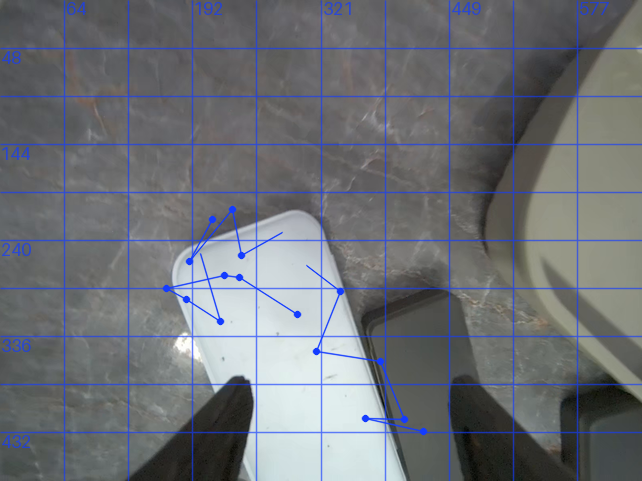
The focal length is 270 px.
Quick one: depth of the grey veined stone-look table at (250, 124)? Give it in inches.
7.3 inches
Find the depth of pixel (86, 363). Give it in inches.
7.3 inches
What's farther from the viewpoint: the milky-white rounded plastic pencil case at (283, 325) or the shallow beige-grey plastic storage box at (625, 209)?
The shallow beige-grey plastic storage box
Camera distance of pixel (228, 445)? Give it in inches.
3.4 inches
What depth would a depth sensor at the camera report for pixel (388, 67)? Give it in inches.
7.6 inches
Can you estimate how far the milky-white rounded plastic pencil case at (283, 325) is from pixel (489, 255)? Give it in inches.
6.5 inches
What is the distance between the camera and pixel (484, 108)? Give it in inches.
7.9 inches
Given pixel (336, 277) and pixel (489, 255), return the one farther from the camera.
Pixel (489, 255)
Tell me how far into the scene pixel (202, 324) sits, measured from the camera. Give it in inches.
6.5 inches
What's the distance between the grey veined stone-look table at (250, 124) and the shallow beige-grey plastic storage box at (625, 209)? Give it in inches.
12.8 inches
